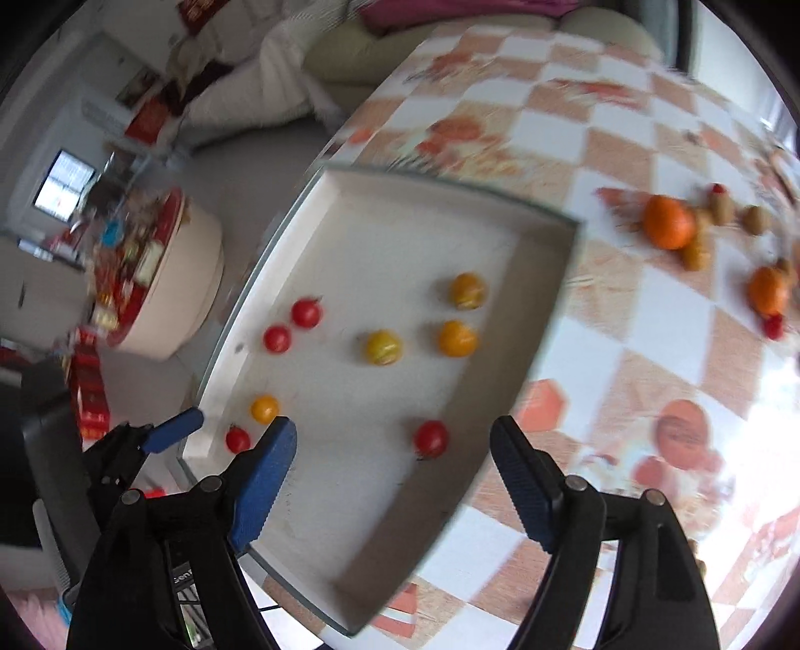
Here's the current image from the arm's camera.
**Going from the red tomato at x=431, y=438 to the yellow tomato at x=456, y=337, what are the camera-frame left/right, up/down and forward/back distances? I need it in cm.**
right 1.3 cm, then up 5.6 cm, then forward 0.1 cm

**Assess: is the red tomato at x=431, y=438 narrow enough for a finger spread of 4 cm?**
yes

**Is the yellow tomato at x=456, y=337 less than 1 cm in width?**
no

